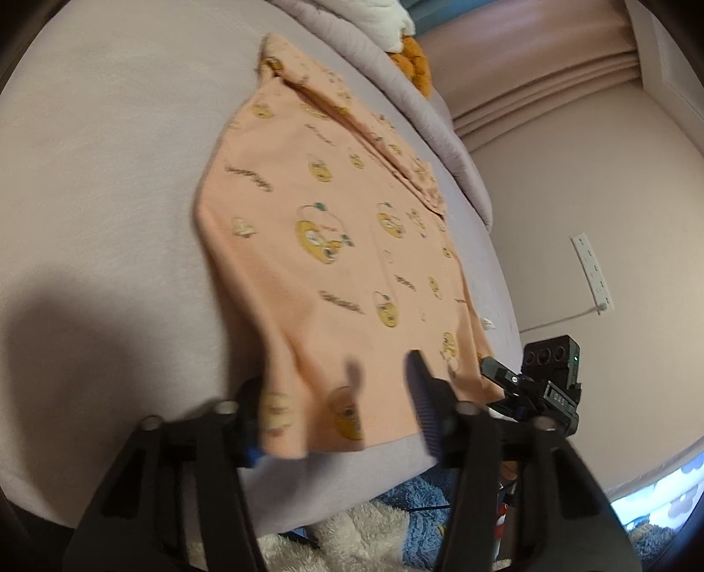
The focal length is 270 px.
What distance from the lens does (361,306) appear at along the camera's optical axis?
15.2 cm

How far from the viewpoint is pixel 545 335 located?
0.93 meters

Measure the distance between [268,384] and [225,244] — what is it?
56 mm

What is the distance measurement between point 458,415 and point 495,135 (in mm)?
1698

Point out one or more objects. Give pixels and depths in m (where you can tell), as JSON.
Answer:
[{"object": "pale lilac bed", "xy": [110, 185]}, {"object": "small peach shirt", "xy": [335, 247], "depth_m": 0.155}]

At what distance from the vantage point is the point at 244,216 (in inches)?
4.38

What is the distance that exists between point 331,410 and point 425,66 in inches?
34.19

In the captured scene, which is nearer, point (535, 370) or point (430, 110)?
point (535, 370)

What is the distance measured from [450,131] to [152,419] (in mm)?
799

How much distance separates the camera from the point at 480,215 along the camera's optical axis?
0.83 m

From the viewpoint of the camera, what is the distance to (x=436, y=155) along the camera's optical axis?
65.6cm

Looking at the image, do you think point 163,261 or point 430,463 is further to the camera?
point 430,463

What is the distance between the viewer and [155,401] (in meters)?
0.06

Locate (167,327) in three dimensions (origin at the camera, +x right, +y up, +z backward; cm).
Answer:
(-6.0, -1.3, -7.2)

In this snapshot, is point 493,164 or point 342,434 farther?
point 493,164

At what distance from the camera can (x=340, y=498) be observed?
100 millimetres

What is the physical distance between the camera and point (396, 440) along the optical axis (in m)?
0.14

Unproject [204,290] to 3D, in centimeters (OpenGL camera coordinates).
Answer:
(-5.3, -0.1, -8.7)
